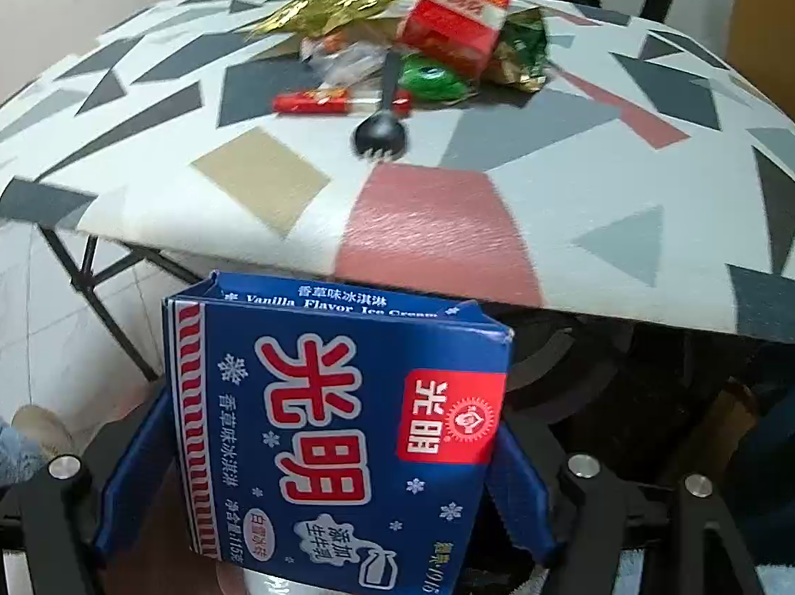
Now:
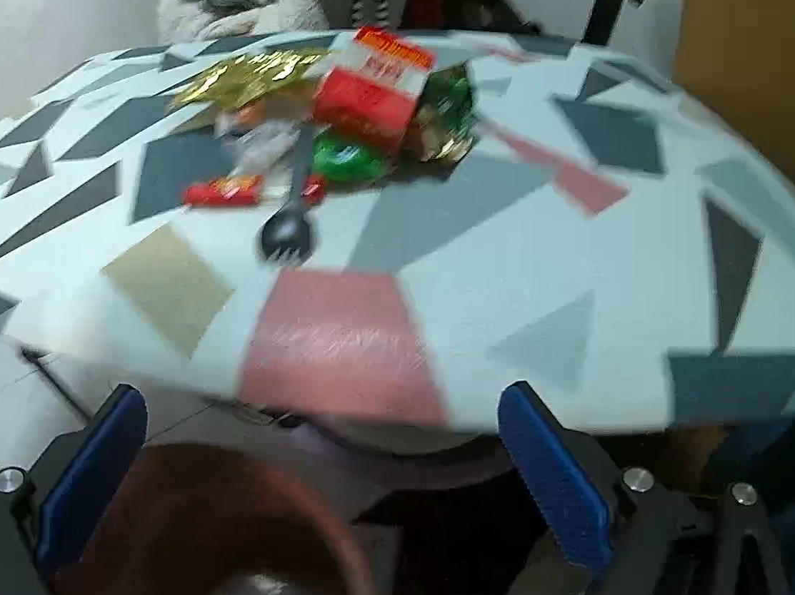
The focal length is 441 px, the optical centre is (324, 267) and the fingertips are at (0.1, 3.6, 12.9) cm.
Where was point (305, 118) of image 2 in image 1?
[389, 46]
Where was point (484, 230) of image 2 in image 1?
[562, 148]
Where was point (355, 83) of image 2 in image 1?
[442, 11]
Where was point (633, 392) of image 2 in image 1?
[701, 296]
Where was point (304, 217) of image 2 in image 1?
[398, 121]
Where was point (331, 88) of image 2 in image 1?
[420, 14]
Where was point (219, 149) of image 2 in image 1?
[305, 69]
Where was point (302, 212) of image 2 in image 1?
[394, 117]
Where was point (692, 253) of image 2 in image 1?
[747, 193]
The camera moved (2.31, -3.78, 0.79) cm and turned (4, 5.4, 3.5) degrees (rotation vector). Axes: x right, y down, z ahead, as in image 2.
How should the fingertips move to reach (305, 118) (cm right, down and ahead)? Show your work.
Match in image 1: (389, 46)
Lens distortion: too large to triangulate
Depth: about 31.2 cm
Right of the camera: about -1.4 cm
Down from the camera: about -11.0 cm
From the fingertips = (right, down, depth) - fingertips = (-1.4, -11.0, 31.2) - (0.1, 3.6, 12.9) = (-1.5, -14.6, 18.3) cm
If I closed now, would that point be between the fingertips? no
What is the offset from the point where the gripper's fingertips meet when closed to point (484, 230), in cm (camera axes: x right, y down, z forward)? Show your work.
Match in image 1: (562, 148)
Lens distortion: too large to triangulate
Depth: about 21.6 cm
Right of the camera: about 8.3 cm
Down from the camera: about -1.9 cm
From the fingertips = (right, down, depth) - fingertips = (8.3, -1.9, 21.6) - (0.1, 3.6, 12.9) = (8.2, -5.5, 8.7) cm
If I closed now, would that point be between the fingertips? no
